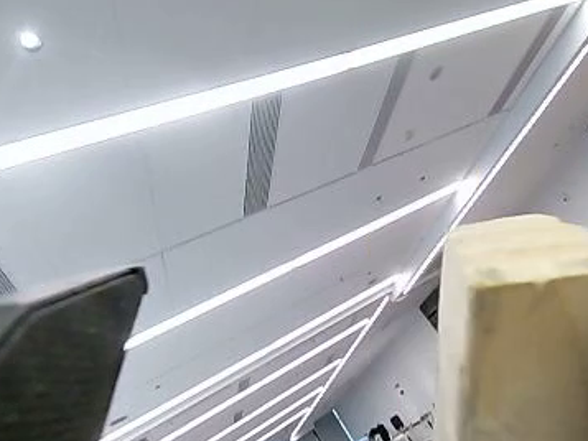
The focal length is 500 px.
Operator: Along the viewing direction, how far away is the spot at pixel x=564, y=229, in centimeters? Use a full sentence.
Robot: Relative to the camera, the spot at pixel x=564, y=229 sits at a depth of 7.5 cm.
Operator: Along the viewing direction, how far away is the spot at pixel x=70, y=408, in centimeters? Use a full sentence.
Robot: Relative to the camera, the spot at pixel x=70, y=408 sits at a depth of 6.8 cm.
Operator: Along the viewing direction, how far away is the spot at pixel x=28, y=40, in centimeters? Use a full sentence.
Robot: Relative to the camera, the spot at pixel x=28, y=40 sits at a depth of 160.2 cm.
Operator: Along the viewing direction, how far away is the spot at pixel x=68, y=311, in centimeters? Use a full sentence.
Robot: Relative to the camera, the spot at pixel x=68, y=311 sits at a depth of 7.1 cm.
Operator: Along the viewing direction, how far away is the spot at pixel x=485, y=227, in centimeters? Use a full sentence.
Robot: Relative to the camera, the spot at pixel x=485, y=227 sits at a depth of 8.1 cm.
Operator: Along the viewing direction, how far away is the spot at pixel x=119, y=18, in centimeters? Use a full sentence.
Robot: Relative to the camera, the spot at pixel x=119, y=18 sits at a depth of 166.1 cm.
